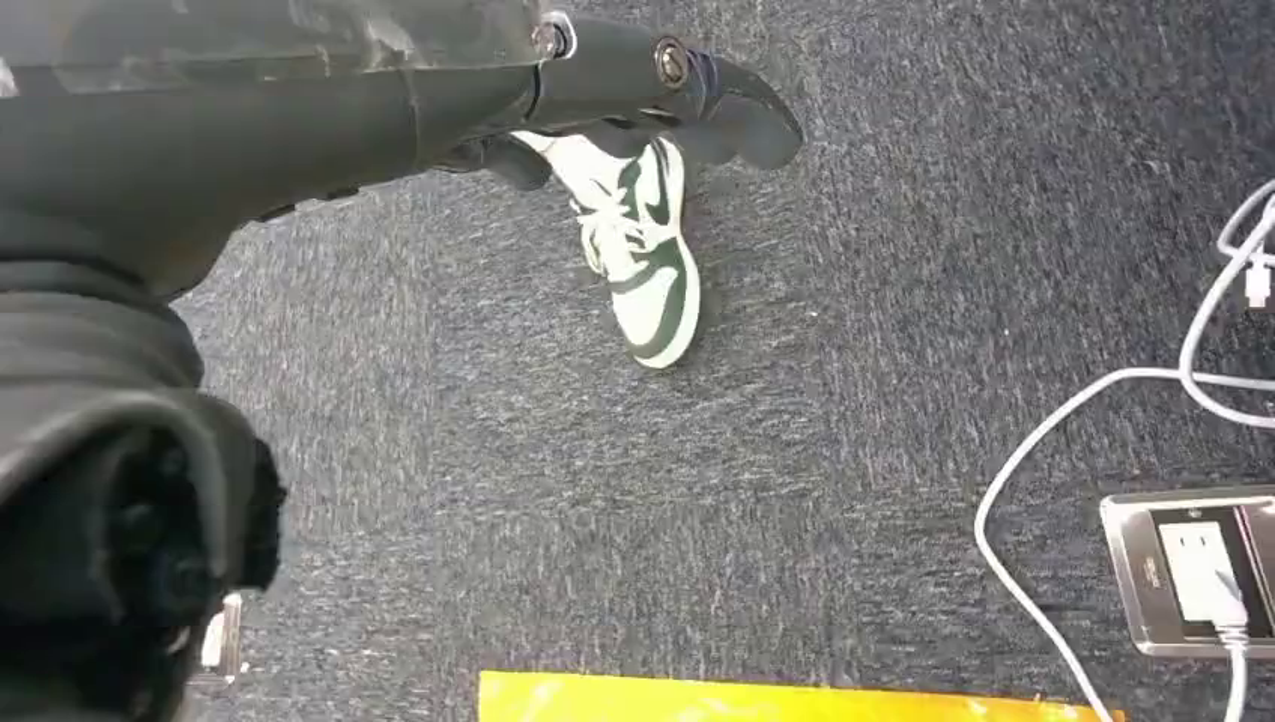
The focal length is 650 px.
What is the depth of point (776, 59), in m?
0.63
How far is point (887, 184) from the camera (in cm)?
55.5
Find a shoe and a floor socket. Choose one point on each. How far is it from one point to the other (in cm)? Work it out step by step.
Shoe: at (647, 256), depth ≈ 60.2 cm
Floor socket: at (1190, 564), depth ≈ 41.4 cm
Offset in the image plane ≈ 42.3 cm
Depth offset = 60.2 − 41.4 = 18.8 cm
Distance = √(offset in the image plane² + depth offset²) = √(42.3² + 18.8²) = 46.3 cm
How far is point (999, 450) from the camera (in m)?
0.48
